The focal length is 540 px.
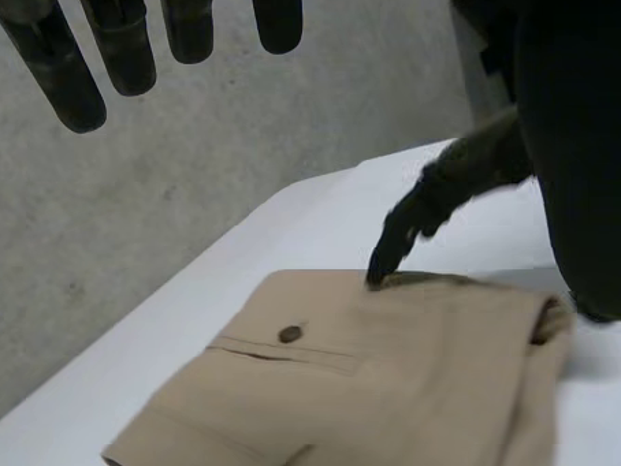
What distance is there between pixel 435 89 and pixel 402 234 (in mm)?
1222

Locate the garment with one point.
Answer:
(361, 440)

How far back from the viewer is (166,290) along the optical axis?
755 millimetres

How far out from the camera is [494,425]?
0.834 ft

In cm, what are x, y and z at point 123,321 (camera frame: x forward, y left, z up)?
(71.5, 25.3, -12.1)

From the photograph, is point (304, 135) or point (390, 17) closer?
point (304, 135)

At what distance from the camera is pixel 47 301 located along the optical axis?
2.176 feet

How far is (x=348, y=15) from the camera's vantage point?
1.227 m

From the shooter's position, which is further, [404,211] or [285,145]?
[285,145]

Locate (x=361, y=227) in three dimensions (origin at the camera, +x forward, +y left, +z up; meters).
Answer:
(0.626, -0.059, 0.006)

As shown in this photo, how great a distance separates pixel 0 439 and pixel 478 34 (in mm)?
1699

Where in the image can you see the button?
(290,332)

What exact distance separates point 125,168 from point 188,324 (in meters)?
0.286

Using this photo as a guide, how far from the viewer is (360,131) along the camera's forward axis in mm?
1210

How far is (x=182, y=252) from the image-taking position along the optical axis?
823 millimetres

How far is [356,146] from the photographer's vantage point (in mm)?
1194

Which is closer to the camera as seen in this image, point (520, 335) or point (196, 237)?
point (520, 335)

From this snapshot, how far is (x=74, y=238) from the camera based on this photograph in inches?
27.50

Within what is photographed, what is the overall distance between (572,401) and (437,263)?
0.207m
